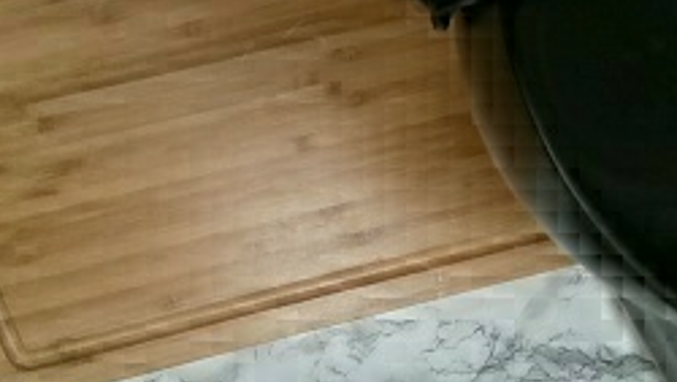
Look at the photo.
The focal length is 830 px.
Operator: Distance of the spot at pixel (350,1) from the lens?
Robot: 40.1 cm
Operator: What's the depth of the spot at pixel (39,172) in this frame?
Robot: 38.9 cm
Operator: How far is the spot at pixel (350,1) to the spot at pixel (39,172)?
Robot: 16.8 cm
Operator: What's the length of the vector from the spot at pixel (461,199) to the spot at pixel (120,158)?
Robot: 16.4 cm
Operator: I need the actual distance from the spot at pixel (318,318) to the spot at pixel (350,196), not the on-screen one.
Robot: 6.0 cm
